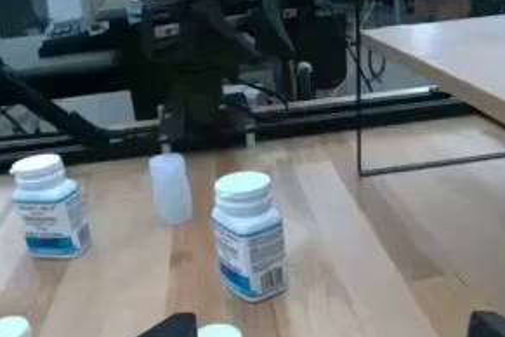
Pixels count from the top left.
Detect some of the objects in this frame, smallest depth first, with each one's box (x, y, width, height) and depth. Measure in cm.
- white pill bottle: [212, 170, 76, 132]; 38.4 cm
- white pill bottle: [10, 155, 80, 104]; 47.1 cm
- translucent white plastic bottle: [149, 153, 44, 73]; 52.0 cm

